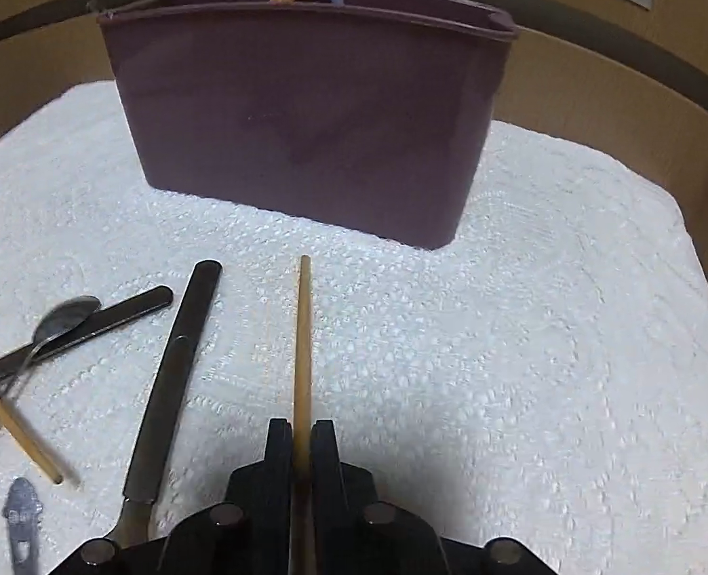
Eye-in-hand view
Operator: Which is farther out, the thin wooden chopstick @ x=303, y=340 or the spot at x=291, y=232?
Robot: spot at x=291, y=232
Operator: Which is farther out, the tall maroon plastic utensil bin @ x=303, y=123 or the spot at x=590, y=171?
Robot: spot at x=590, y=171
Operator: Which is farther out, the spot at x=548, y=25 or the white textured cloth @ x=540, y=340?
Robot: spot at x=548, y=25
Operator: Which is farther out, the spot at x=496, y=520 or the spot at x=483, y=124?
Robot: spot at x=483, y=124
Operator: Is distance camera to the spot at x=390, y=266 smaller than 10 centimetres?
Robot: no
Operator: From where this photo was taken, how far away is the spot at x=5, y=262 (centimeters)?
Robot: 16.9
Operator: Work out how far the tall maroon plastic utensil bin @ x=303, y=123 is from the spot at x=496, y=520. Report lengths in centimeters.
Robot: 16.2
